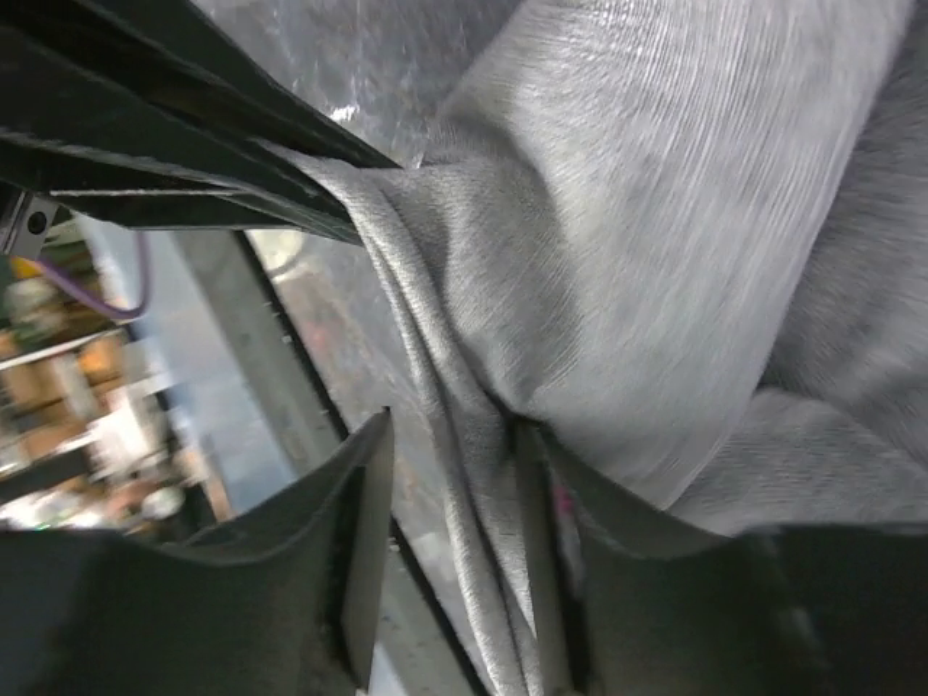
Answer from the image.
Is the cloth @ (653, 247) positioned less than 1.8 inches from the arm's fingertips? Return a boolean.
false
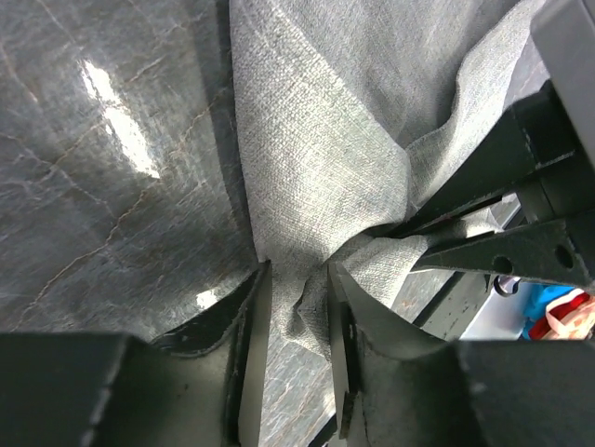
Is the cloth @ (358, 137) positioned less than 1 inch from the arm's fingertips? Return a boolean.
false
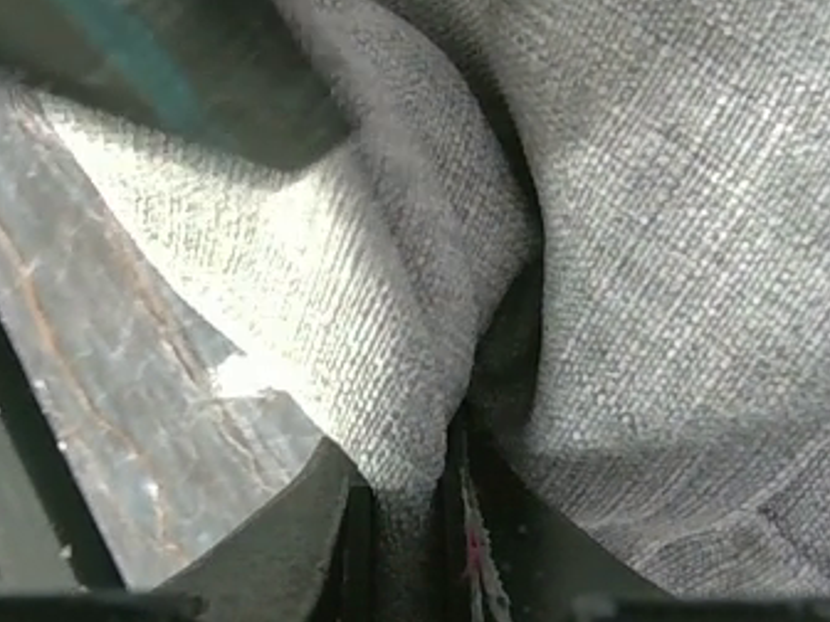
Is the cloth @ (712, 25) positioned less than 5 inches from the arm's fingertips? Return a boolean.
true
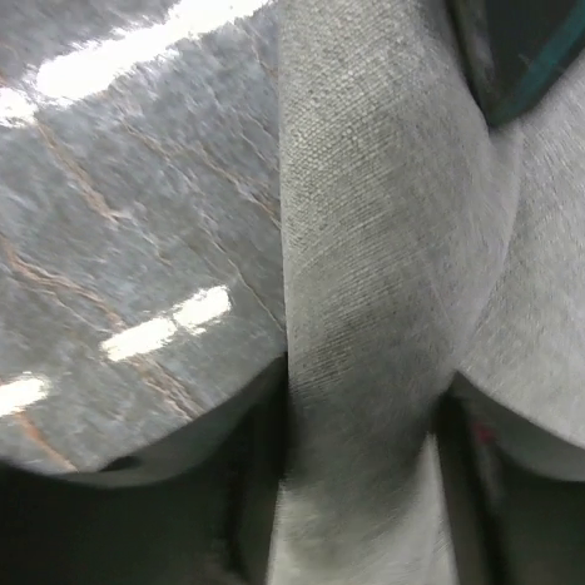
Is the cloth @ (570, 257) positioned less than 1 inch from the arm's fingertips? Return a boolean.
false
